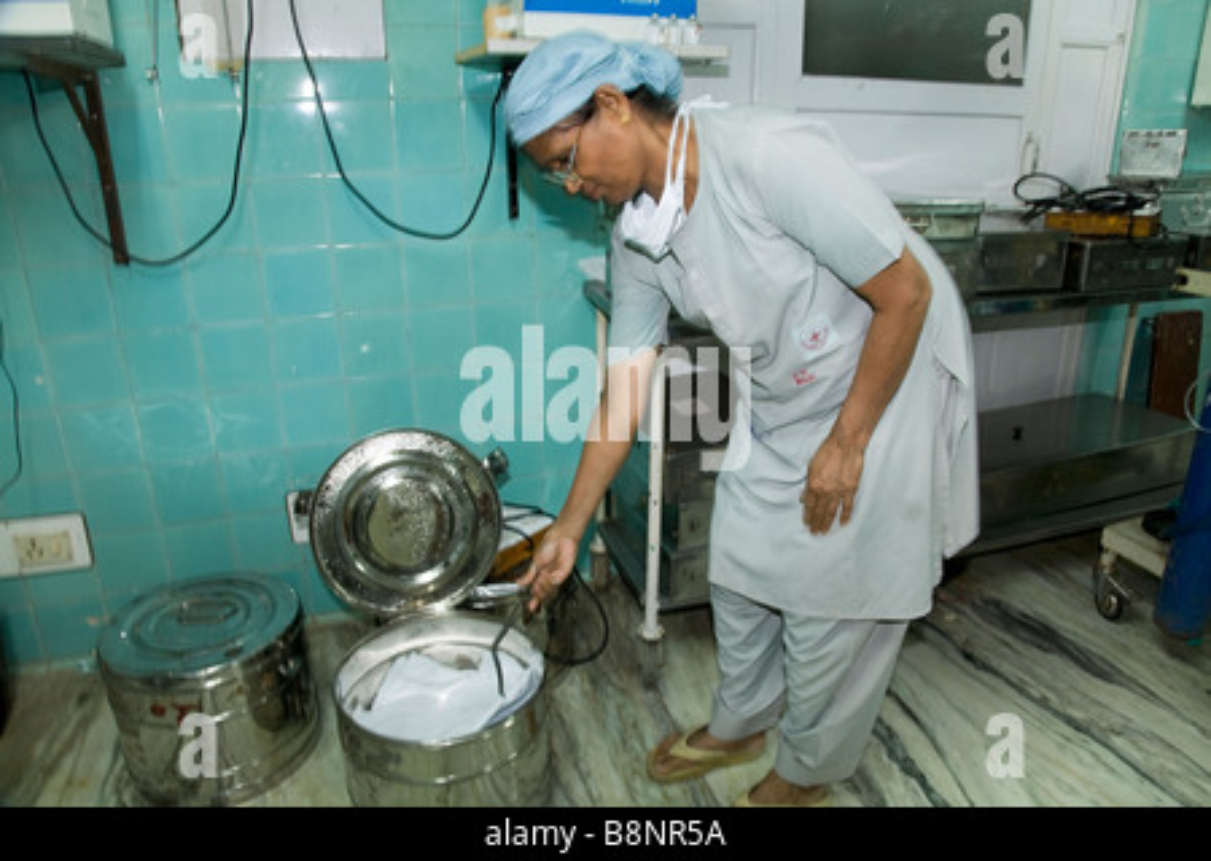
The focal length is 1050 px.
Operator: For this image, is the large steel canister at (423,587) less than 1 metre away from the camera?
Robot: no
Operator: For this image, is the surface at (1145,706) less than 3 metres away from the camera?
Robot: yes
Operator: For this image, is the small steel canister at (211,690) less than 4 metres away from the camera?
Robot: yes
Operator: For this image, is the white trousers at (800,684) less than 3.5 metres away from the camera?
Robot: yes
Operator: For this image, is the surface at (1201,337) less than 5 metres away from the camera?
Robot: yes
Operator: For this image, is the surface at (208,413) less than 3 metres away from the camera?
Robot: yes
